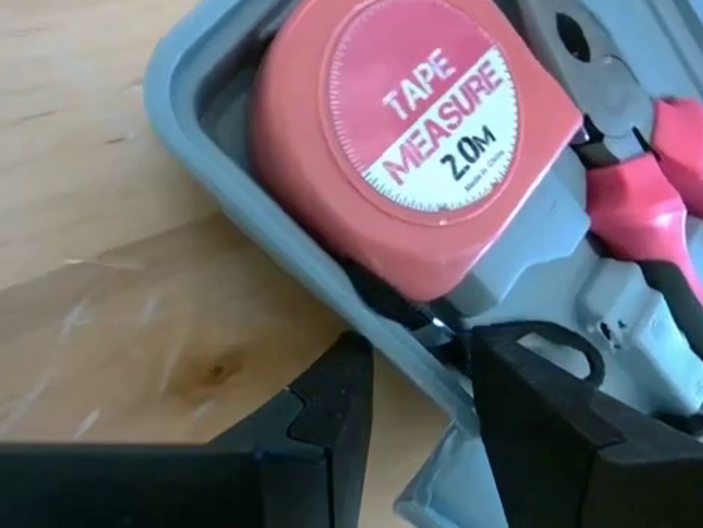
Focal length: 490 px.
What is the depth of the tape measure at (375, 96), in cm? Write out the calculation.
Actual span ≈ 5.0 cm
Edge pixels: (283, 27), (521, 206)
Apparent span = sqrt((521 - 283)^2 + (206 - 27)^2) = 298 px
Distance from the camera = focal length * actual span / apparent span = 490 * 5.0 / 298 = 8.2 cm
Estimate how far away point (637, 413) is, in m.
0.065
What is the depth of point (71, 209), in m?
0.091
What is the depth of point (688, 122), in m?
0.120
